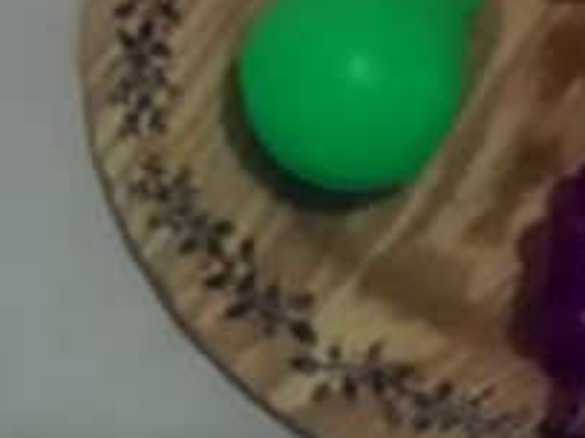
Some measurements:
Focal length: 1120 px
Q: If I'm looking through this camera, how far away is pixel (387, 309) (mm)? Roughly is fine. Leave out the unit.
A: 370
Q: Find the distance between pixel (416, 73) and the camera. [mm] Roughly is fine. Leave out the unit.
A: 333
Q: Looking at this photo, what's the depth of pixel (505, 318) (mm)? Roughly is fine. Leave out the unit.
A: 371
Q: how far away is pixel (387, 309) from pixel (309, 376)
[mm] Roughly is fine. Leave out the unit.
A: 34
